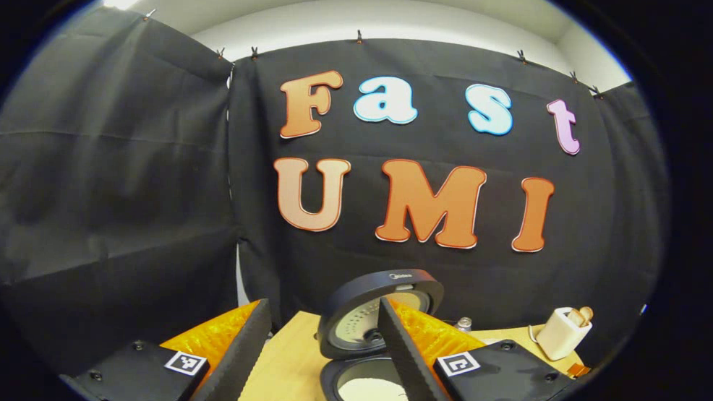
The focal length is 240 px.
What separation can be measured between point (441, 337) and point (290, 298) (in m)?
1.066

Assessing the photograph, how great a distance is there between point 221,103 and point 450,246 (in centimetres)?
118.3

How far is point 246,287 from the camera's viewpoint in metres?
0.962

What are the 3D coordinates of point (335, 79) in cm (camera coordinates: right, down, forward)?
(-6.4, -54.9, 80.6)

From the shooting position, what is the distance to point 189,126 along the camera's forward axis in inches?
27.15

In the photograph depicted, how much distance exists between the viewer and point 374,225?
79.5 centimetres

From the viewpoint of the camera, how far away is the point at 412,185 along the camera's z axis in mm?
754

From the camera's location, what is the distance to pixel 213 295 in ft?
2.528

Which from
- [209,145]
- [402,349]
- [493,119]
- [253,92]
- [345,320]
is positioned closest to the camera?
[402,349]

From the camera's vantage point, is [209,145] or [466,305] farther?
[209,145]

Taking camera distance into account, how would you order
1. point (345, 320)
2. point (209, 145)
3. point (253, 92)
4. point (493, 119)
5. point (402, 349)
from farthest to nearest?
point (253, 92)
point (209, 145)
point (493, 119)
point (345, 320)
point (402, 349)

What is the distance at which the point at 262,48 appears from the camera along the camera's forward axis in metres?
0.860

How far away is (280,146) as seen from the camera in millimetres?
874

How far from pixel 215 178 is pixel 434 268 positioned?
0.963 metres

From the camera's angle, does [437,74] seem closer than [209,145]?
Yes

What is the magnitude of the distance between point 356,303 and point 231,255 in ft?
2.779

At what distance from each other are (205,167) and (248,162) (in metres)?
0.200

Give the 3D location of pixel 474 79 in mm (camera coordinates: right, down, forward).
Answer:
(484, -535, 701)

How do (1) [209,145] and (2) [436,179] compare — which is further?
(1) [209,145]

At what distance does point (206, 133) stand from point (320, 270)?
2.692ft

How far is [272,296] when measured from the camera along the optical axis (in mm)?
997

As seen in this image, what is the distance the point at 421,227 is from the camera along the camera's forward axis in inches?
29.70

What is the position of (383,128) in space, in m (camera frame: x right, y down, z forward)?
(0.102, -0.289, 0.777)
